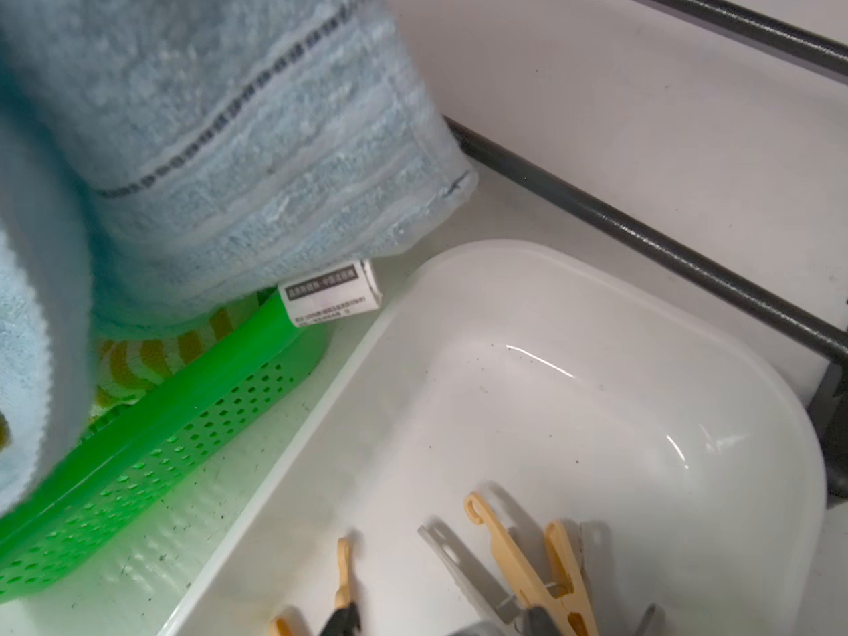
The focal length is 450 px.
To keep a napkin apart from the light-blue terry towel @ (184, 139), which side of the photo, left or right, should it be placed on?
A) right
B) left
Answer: A)
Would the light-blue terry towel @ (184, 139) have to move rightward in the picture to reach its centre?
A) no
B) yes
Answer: B)
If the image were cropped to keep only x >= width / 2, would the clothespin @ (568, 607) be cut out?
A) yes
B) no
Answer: B)
